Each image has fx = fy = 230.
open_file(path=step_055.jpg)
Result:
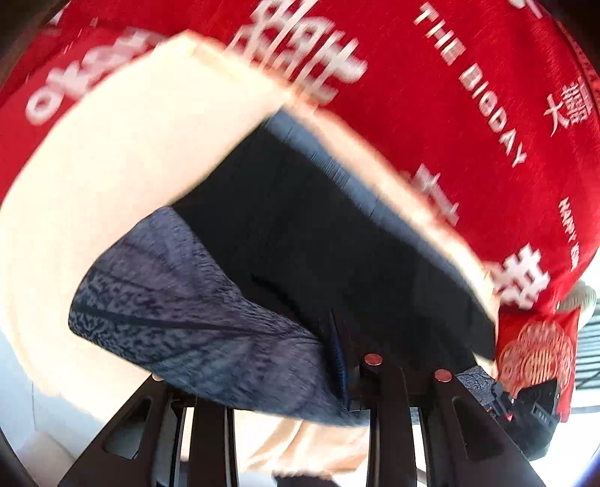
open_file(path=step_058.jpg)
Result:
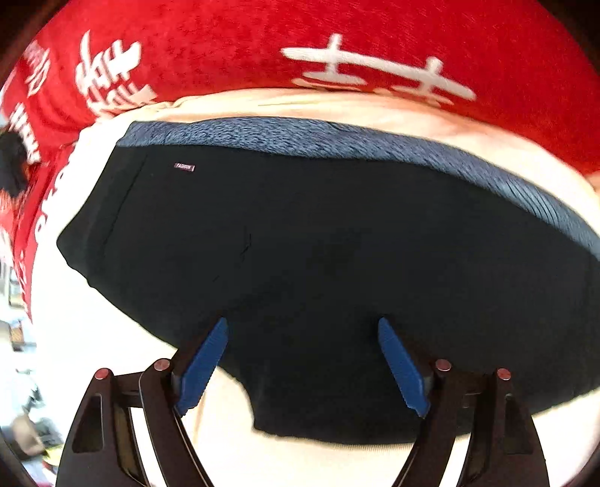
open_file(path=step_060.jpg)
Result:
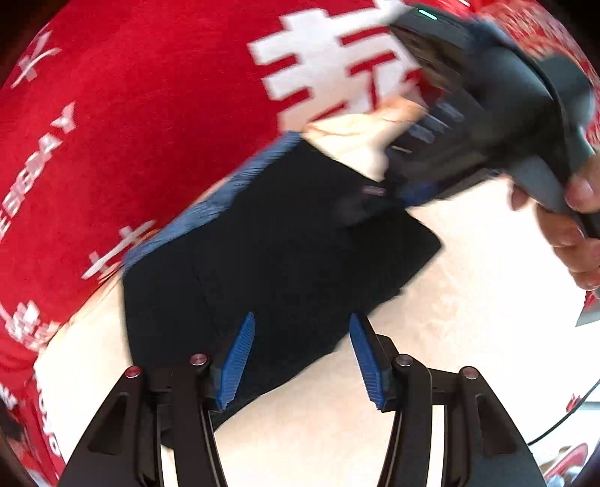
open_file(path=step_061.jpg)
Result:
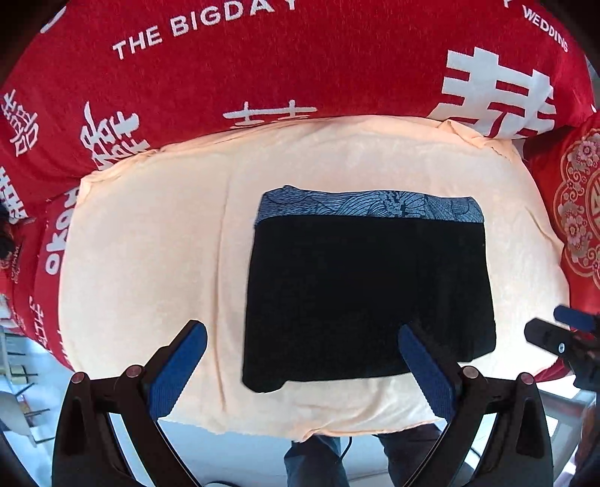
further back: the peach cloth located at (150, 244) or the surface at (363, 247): peach cloth located at (150, 244)
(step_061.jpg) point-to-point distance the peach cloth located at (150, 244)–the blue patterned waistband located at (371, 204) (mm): 348
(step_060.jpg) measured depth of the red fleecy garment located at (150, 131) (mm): 205
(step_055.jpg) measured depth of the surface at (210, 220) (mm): 211
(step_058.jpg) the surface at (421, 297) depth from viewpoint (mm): 132
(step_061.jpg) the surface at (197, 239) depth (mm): 333
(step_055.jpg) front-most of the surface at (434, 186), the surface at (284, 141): surface at (284, 141)
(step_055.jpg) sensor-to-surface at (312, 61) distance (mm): 226
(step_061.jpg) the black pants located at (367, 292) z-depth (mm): 208
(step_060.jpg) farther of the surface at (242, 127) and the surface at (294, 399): surface at (242, 127)
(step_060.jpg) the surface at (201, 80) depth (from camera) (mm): 194
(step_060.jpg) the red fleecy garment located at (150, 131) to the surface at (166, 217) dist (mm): 131
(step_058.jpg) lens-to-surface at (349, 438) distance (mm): 116
